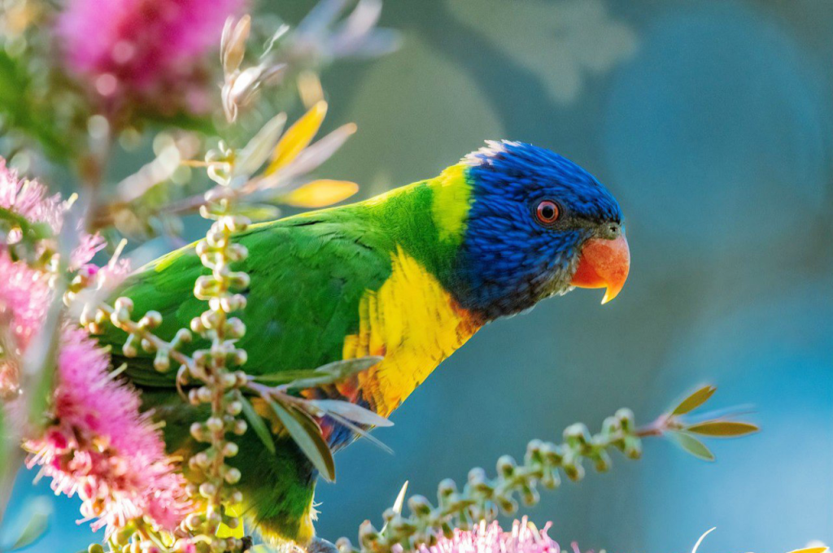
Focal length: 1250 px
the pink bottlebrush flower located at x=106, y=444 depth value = 43.7 cm.
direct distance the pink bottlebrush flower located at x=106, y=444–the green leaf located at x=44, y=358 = 5.9 cm.
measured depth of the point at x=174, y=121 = 38.9 cm.
